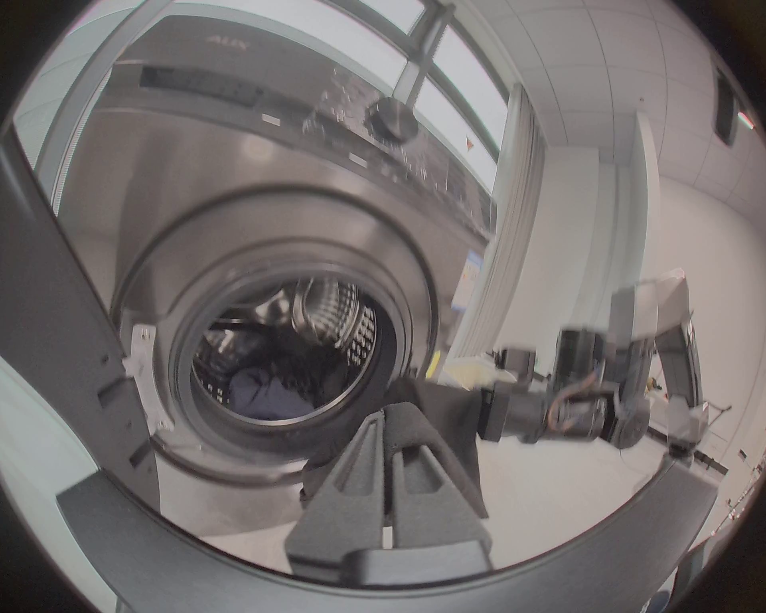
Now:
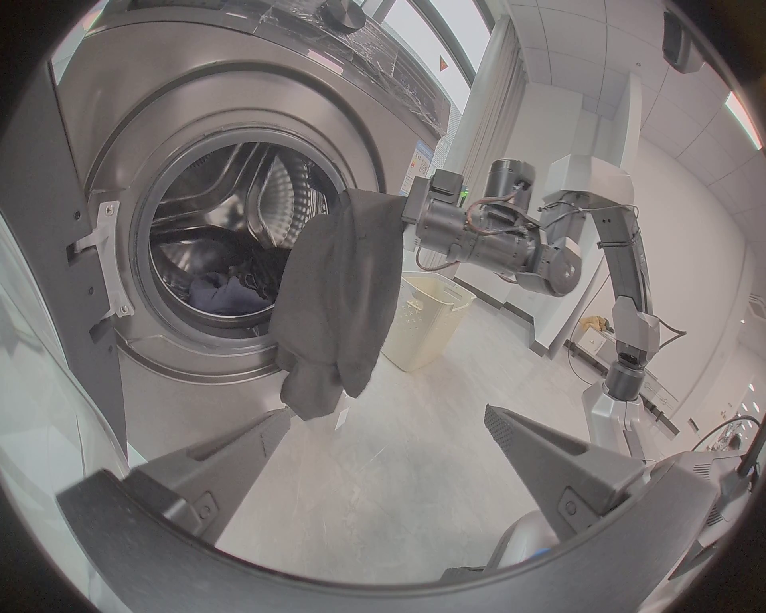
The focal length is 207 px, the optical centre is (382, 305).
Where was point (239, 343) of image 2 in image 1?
[279, 458]
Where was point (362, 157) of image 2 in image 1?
[416, 279]
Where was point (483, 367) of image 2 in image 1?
[525, 455]
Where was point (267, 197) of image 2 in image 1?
[312, 291]
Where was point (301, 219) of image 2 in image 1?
[344, 310]
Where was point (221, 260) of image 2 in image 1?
[263, 348]
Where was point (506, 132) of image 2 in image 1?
[533, 201]
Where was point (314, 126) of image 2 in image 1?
[369, 254]
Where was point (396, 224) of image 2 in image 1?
moved
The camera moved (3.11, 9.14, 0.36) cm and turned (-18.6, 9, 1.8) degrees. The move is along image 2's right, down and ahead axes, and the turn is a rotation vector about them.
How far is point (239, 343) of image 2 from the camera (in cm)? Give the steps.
In image 1: (279, 458)
Lens distortion: too large to triangulate
Depth ≈ 28.9 cm
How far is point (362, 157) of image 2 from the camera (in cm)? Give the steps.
In image 1: (416, 279)
Lens distortion: too large to triangulate
Depth ≈ 26.8 cm
